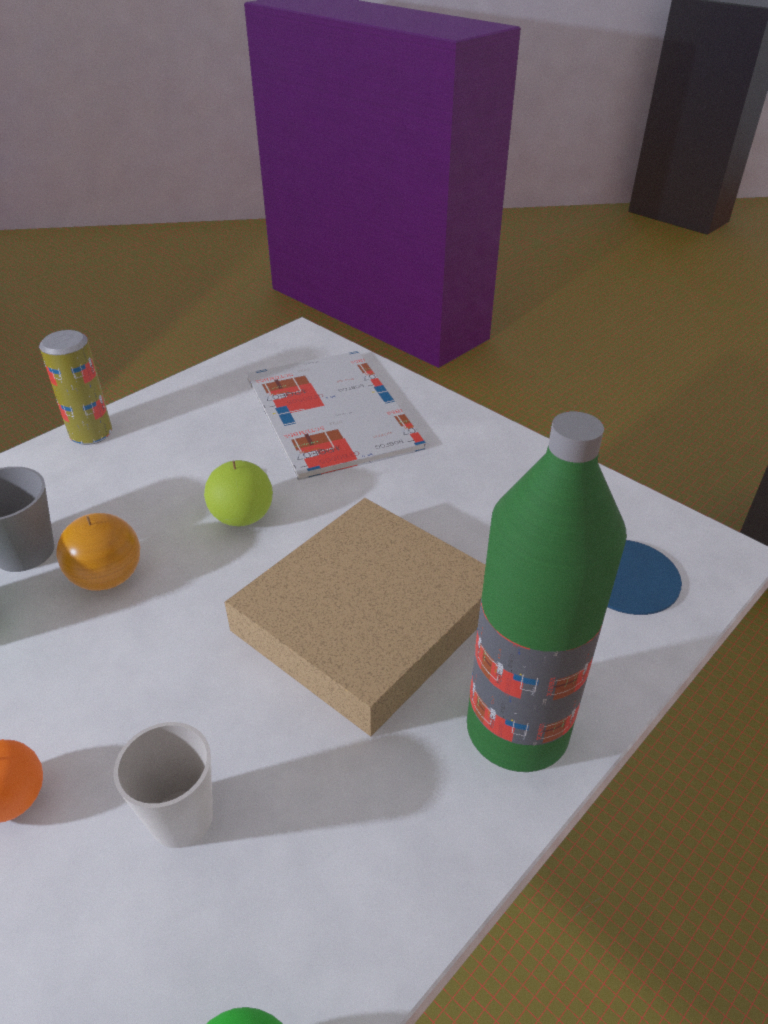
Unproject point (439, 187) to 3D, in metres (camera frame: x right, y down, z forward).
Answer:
(0.145, -0.847, 2.027)

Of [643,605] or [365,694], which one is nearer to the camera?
[365,694]

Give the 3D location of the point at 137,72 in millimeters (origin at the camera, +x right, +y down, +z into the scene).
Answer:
(-912, -1625, 2873)

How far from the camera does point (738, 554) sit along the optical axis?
0.822 metres

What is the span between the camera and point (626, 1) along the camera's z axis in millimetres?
2905

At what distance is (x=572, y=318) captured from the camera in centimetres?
260.5

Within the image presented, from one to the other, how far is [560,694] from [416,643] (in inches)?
5.97

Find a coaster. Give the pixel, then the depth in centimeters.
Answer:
(644, 581), 78.7 centimeters

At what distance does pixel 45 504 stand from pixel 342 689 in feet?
1.216

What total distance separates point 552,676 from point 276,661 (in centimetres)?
26.9

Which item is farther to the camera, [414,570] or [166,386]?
[166,386]

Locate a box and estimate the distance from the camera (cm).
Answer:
(362, 611), 70.6 cm

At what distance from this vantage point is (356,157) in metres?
2.181

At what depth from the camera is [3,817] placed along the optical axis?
57.7cm

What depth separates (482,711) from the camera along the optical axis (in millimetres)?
611

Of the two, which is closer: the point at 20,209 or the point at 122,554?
the point at 122,554

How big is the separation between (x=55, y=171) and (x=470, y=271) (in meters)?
1.863

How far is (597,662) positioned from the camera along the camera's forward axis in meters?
0.715

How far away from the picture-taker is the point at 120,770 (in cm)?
55.0
